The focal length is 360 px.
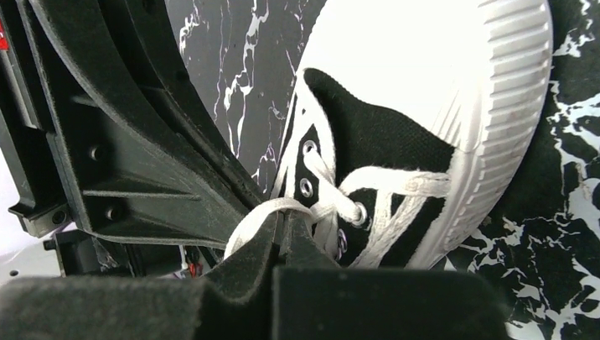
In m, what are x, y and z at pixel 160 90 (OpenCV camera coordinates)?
(-0.056, -0.032, 0.147)

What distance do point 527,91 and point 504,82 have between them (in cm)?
1.0

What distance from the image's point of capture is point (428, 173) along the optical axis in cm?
10.3

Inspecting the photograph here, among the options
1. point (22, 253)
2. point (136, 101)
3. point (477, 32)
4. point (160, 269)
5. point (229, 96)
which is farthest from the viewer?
point (160, 269)

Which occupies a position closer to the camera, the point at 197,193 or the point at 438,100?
the point at 438,100

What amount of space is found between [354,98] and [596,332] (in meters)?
0.107

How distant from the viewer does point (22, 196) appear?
150 mm

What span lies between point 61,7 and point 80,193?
0.070m

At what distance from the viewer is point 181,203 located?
6.01 inches

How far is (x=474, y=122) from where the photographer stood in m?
0.096

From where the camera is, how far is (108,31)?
0.132 m

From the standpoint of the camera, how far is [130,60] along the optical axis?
14.6 centimetres

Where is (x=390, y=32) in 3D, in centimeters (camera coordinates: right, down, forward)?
(2.6, -4.0, 10.6)

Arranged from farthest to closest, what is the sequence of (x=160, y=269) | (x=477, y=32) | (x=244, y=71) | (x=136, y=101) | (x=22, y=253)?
(x=160, y=269) > (x=22, y=253) > (x=244, y=71) > (x=136, y=101) > (x=477, y=32)

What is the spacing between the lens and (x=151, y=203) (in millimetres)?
159

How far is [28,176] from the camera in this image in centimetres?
14.5

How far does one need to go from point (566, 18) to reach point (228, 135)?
250mm

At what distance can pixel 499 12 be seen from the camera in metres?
0.088

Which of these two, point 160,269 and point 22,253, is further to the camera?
point 160,269

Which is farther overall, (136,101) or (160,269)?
(160,269)

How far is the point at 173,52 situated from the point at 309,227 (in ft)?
0.311

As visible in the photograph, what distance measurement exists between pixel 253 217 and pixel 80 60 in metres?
0.080

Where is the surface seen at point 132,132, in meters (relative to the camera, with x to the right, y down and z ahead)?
(-0.062, -0.014, 0.134)
